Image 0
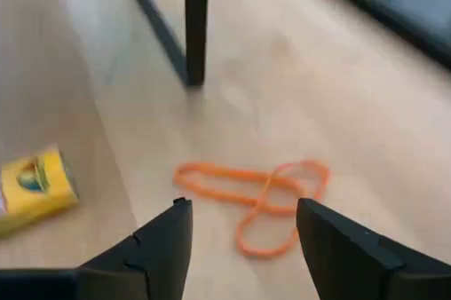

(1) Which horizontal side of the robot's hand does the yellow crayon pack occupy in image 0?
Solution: left
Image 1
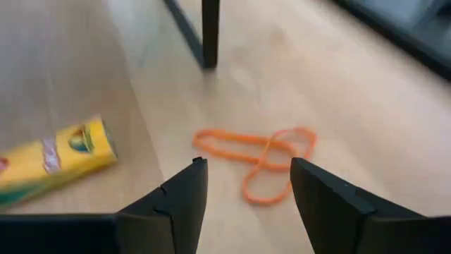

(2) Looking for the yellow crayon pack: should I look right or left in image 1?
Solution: left
